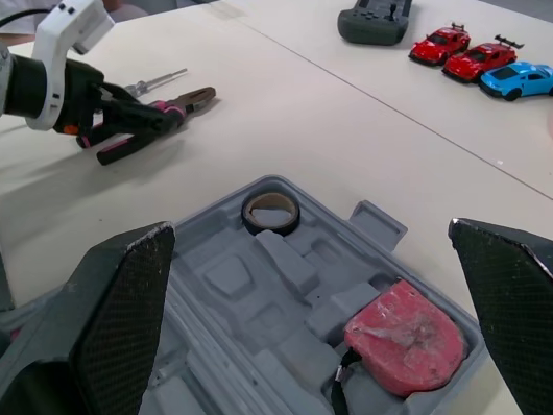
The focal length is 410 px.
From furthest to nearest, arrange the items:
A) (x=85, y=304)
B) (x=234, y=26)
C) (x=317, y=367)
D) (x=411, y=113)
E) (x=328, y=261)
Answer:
(x=234, y=26), (x=411, y=113), (x=328, y=261), (x=317, y=367), (x=85, y=304)

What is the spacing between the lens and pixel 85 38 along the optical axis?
33.9 centimetres

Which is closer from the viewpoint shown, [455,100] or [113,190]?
[113,190]

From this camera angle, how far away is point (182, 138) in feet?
1.363

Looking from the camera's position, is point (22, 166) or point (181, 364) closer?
point (181, 364)

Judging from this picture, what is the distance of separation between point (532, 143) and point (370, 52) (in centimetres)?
25.4

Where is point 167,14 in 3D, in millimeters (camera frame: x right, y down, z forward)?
(-185, -329, 690)

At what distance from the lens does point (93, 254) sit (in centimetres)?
7.4

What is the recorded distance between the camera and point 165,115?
397 millimetres

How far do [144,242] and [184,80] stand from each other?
0.463 meters

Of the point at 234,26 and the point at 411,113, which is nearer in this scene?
the point at 411,113

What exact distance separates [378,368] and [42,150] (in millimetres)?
370

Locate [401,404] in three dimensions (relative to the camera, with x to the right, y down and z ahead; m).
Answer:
(0.065, 0.103, 0.216)

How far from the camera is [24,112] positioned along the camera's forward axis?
1.078 ft

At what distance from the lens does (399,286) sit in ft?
0.852

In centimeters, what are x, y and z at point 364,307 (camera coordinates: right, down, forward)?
(5.4, 6.1, 25.4)

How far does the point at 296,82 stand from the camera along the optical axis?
0.499 m

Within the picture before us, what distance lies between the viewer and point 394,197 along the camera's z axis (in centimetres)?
34.3

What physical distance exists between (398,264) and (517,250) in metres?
0.201

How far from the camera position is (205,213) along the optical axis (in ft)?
1.019

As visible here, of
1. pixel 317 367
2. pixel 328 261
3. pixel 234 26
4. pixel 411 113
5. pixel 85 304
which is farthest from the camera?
pixel 234 26

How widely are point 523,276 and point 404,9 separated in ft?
2.069

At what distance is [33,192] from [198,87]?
8.71 inches
